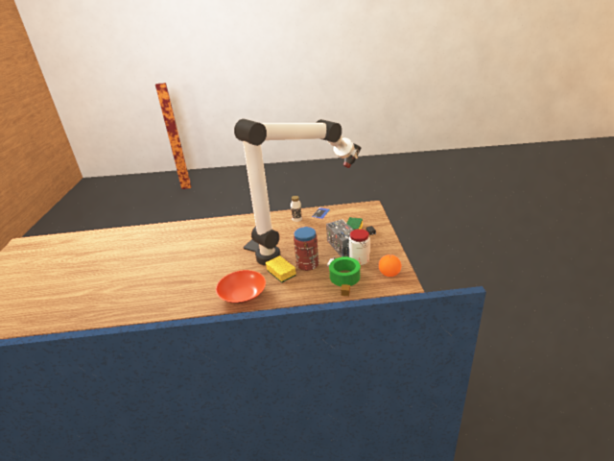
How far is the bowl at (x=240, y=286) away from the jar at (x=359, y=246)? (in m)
0.43

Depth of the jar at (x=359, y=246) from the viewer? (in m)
1.44

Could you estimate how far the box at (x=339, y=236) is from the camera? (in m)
1.52

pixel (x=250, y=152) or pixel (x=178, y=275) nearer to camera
pixel (x=250, y=152)

